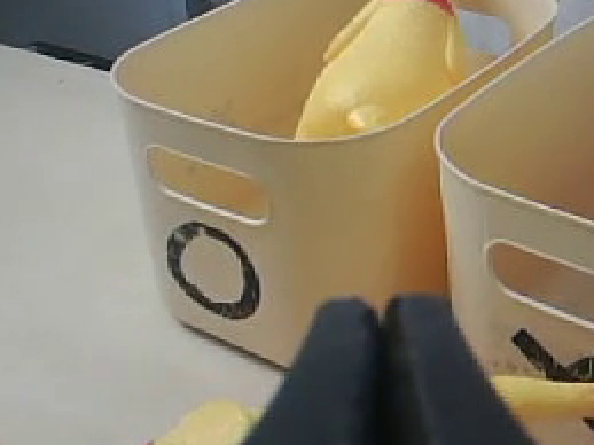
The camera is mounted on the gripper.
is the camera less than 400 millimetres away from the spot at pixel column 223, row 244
no

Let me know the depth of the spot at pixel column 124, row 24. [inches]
~53.9 inches

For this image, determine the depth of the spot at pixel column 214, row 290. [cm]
~59.0 centimetres

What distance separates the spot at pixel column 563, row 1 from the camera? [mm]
~806 millimetres

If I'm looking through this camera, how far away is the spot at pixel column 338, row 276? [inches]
~21.4 inches

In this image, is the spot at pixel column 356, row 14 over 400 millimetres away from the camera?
yes

